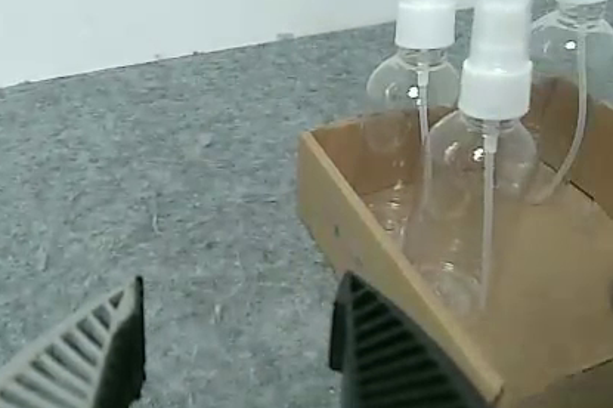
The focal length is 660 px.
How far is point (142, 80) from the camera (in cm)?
40.6
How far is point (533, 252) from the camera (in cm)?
29.9
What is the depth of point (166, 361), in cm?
25.7
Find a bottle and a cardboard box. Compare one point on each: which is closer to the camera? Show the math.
Bottle: at (480, 160), depth ≈ 22.4 cm
Cardboard box: at (553, 355), depth ≈ 25.9 cm
Compare the depths: 22.4 < 25.9
Closer: bottle
